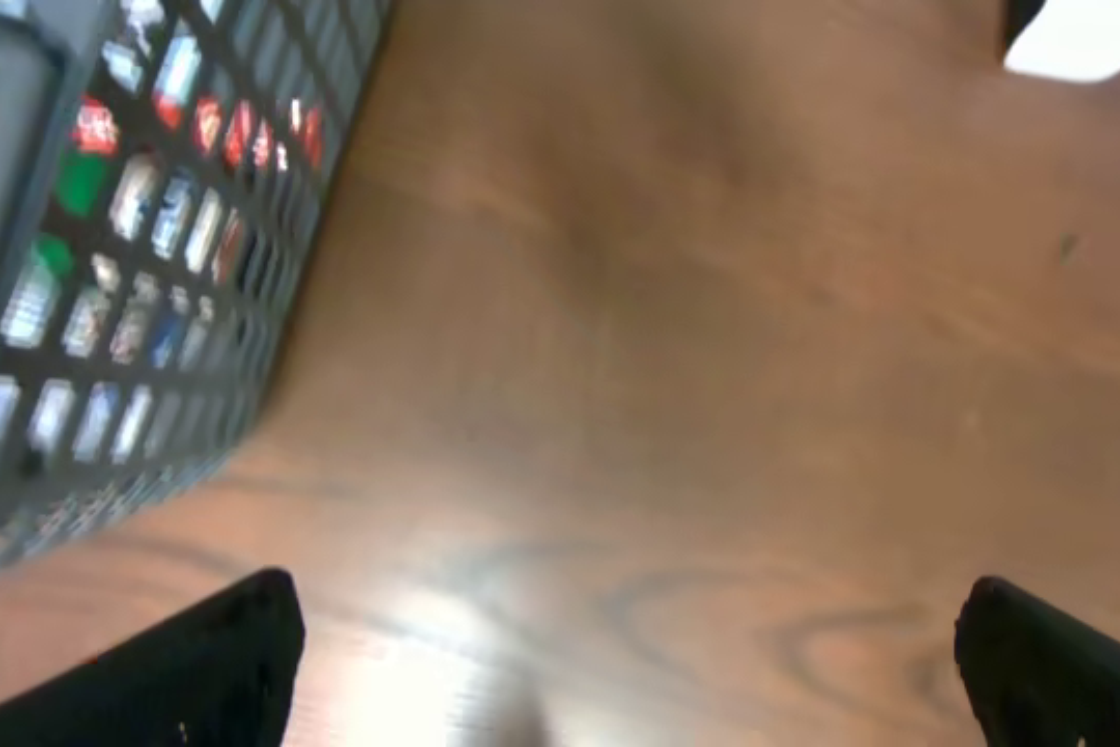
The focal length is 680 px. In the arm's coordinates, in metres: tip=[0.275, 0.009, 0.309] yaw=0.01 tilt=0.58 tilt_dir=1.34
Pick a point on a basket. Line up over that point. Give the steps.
Basket: at (150, 270)
Spot straight below the gripper: (548, 485)
Error right in the image: about -0.134 m
Error up in the image: about 0.077 m
Image right, in the arm's axes = (cos(yaw), sin(yaw)) = (cos(0.01), sin(0.01)) = (1.000, 0.010)
Image up, in the arm's axes = (-sin(yaw), cos(yaw)) = (-0.010, 1.000)
Move = error right * image right + error up * image up = -0.134 * (1.000, 0.010) + 0.077 * (-0.010, 1.000) = (-0.135, 0.076) m
Target = tip + move = (0.275, 0.009) + (-0.135, 0.076) = (0.140, 0.085) m
Length of the move = sqrt((-0.135)^2 + 0.076^2) = 0.155 m
Lined up before the move (within 0.02 m)? 0.155 >= 0.02, so no
